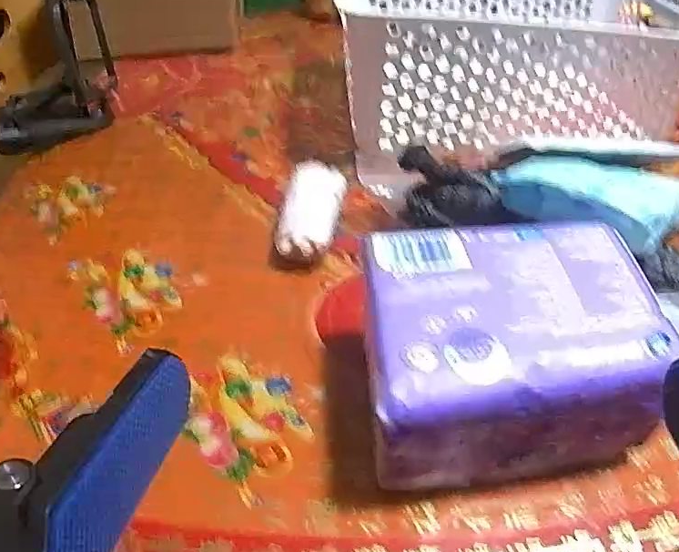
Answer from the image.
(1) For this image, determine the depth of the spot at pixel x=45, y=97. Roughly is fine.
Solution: Looks like 46 centimetres.
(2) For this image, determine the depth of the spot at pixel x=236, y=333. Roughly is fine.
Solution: Looks like 30 centimetres.
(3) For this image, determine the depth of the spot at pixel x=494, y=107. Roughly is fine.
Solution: Looks like 37 centimetres.
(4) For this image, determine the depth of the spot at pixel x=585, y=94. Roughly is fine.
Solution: Looks like 36 centimetres.
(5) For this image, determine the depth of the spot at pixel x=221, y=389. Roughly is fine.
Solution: Looks like 28 centimetres.
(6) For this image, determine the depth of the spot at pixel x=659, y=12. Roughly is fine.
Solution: Looks like 42 centimetres.
